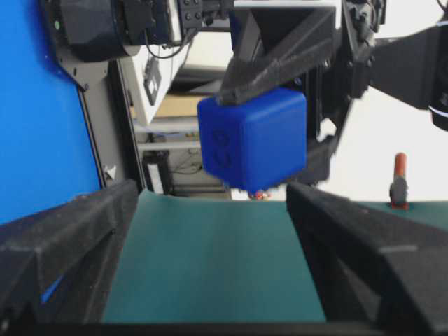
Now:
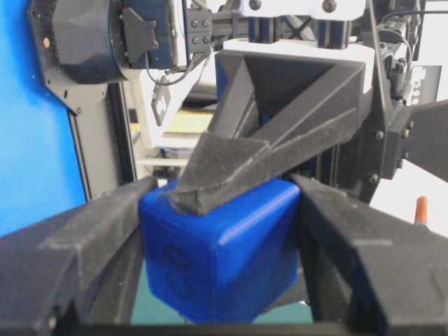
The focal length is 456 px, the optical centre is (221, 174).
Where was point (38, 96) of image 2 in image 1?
[52, 74]
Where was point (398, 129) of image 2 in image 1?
[363, 60]
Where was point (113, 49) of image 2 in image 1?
[117, 28]
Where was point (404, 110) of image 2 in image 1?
[367, 48]
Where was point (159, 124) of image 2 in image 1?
[152, 104]
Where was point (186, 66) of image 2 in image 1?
[181, 40]
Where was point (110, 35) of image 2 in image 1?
[113, 15]
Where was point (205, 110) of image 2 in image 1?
[190, 94]
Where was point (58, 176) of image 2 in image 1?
[72, 146]
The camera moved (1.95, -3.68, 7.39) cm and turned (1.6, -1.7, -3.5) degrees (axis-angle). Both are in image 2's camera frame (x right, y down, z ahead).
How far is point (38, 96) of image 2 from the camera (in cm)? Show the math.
In image 1: (52, 74)
Lens distortion: small
Corrected for the turn = (52, 74) rotated by (-1.6, 1.7, 3.5) degrees = (74, 79)
Shift in x = 74 - 38 = 36 px
Pixels from centre = 74 - 221 = -147 px
Depth = (focal length * move right - pixels from centre * move ahead) / shift = (456 * 1.95 - (-147) * 7.39) / 36 = (889.2 - (-1086.33)) / 36 = 1975.53 / 36 = 54.9 cm
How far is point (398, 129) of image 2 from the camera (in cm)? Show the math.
In image 1: (363, 60)
Lens distortion: small
Corrected for the turn = (363, 60) rotated by (-1.6, 1.7, 3.5) degrees = (383, 82)
Shift in y = 82 - 129 = -47 px
Pixels from centre = 82 - 174 = -92 px
Depth = (focal length * move down - pixels from centre * move ahead) / shift = (456 * (-3.68) - (-92) * 7.39) / (-47) = (-1678.08 - (-679.88)) / (-47) = -998.2 / (-47) = 21.2 cm
